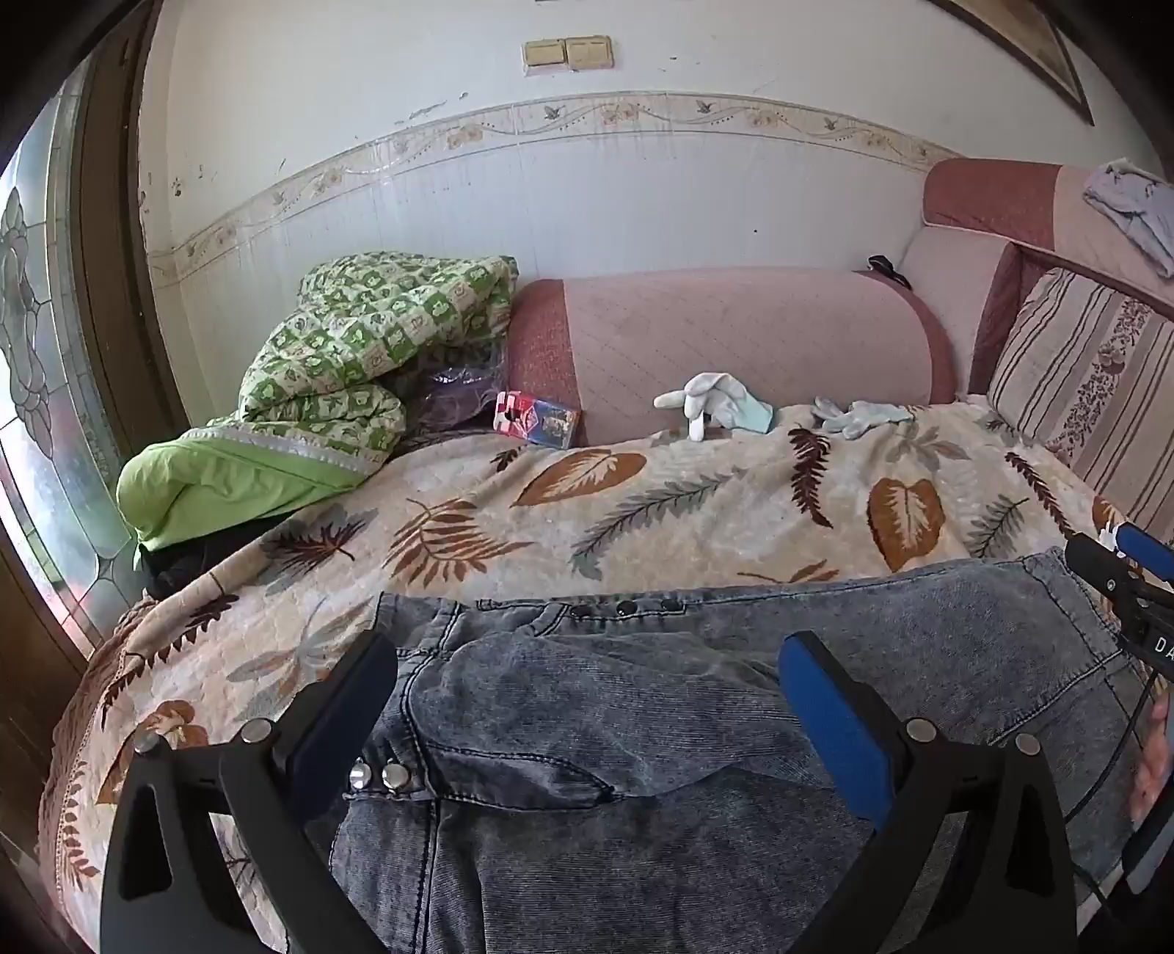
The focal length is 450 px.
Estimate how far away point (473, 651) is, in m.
0.235
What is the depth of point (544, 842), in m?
0.170
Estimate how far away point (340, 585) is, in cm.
39.2
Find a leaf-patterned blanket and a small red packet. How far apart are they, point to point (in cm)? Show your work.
Leaf-patterned blanket: at (470, 518), depth: about 47.1 cm
Small red packet: at (519, 415), depth: about 61.5 cm
Offset in the image plane: about 14.2 cm
Depth offset = 61.5 - 47.1 = 14.4 cm
Distance = sqrt(offset in the image plane^2 + depth offset^2) = sqrt(14.2^2 + 14.4^2) = 20.2 cm
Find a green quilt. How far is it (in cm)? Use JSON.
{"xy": [312, 425], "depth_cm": 48.5}
